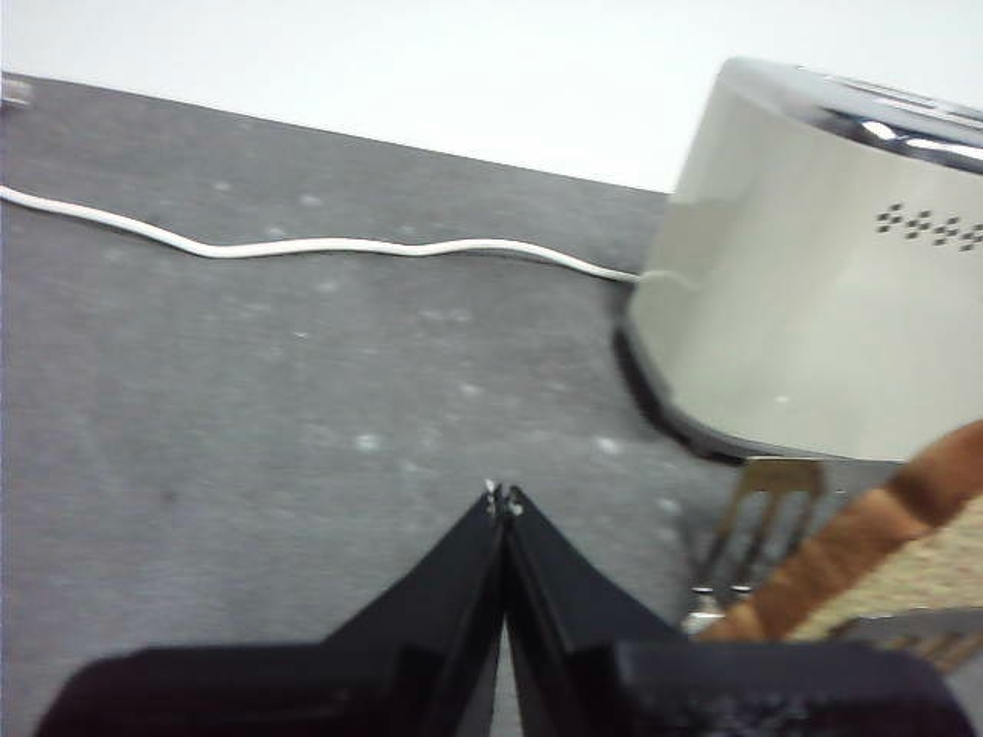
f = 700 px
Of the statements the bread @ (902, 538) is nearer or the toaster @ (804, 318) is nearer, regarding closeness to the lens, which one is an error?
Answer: The toaster is nearer.
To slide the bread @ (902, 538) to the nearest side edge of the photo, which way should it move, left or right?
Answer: Right.
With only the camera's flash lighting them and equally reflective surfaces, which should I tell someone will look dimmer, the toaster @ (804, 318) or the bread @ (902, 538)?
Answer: The toaster.
